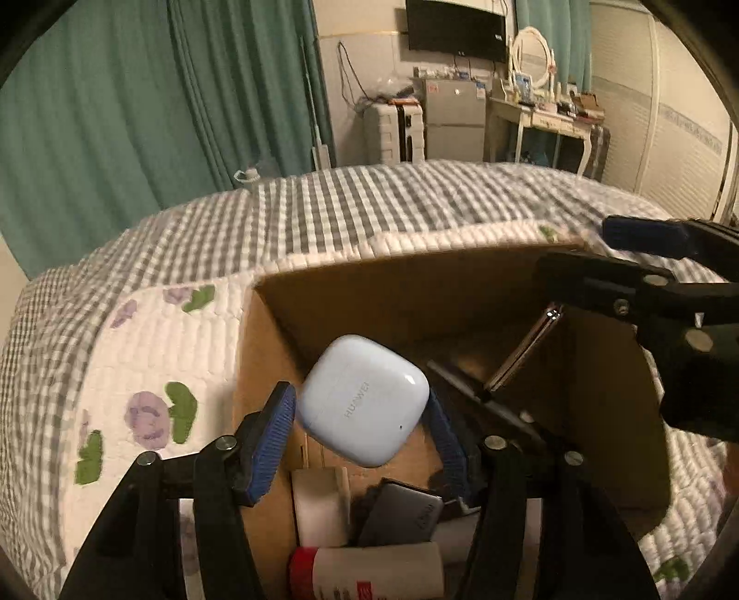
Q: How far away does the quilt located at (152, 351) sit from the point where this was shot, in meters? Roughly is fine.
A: 0.20
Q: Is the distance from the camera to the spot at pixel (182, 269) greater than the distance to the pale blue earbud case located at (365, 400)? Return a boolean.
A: true
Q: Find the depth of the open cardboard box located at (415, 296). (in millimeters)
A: 174
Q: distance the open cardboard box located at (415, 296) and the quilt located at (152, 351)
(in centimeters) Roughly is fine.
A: 22
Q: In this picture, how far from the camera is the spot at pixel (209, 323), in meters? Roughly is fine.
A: 0.24
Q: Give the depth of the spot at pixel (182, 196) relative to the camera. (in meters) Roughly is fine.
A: 1.29
